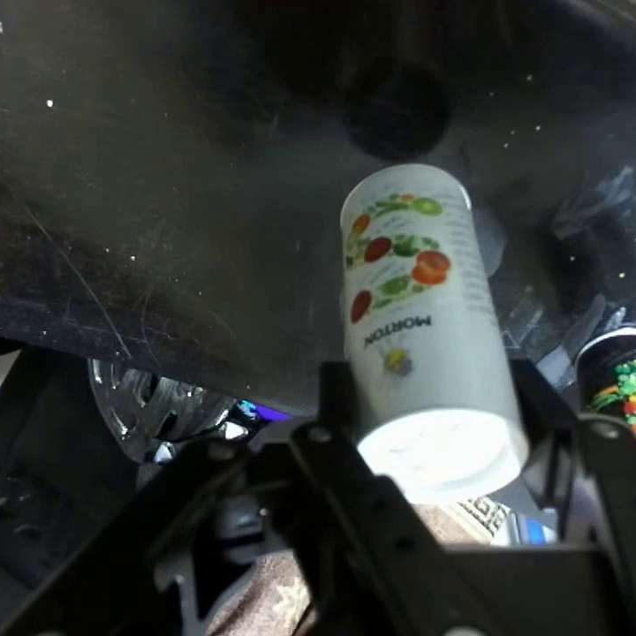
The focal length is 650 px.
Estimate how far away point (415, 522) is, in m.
0.093
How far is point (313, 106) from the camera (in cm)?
21.5
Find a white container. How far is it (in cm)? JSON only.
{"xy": [442, 440], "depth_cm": 14.6}
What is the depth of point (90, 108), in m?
0.221
